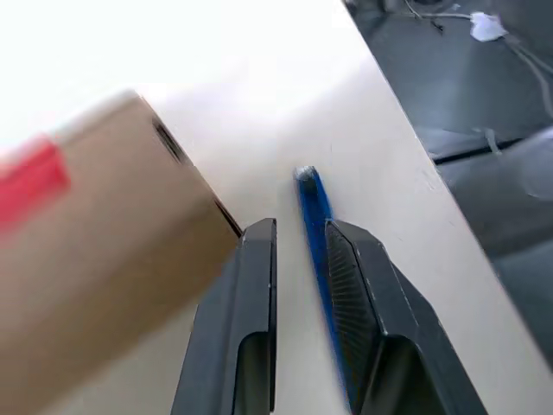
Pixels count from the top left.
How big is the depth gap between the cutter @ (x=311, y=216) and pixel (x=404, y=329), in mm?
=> approx. 114 mm
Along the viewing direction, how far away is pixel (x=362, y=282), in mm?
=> approx. 67 mm
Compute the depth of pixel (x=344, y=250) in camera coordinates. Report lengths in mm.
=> approx. 79 mm
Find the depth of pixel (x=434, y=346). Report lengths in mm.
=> approx. 58 mm
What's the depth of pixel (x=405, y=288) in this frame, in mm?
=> approx. 65 mm
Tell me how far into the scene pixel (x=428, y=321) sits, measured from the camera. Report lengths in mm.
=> approx. 61 mm
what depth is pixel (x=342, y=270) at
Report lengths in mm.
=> approx. 79 mm
